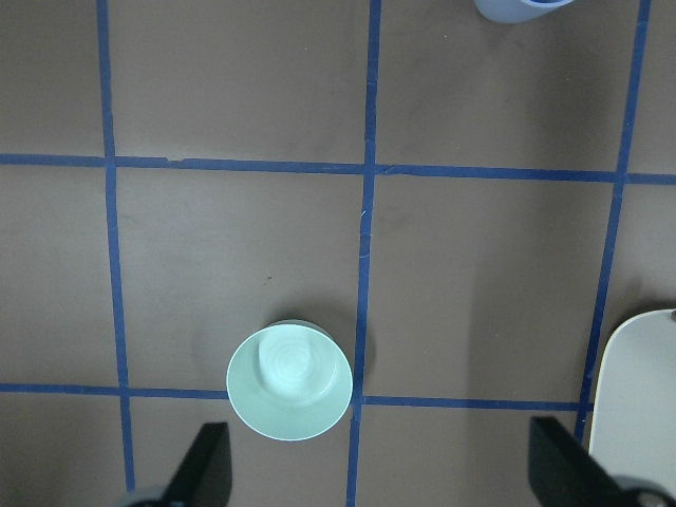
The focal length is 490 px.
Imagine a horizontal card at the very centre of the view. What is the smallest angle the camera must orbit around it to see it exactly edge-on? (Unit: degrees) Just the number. 77
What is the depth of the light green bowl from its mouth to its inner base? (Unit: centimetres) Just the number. 4
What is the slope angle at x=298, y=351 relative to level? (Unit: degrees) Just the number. 3
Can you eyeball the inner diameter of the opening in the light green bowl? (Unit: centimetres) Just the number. 11
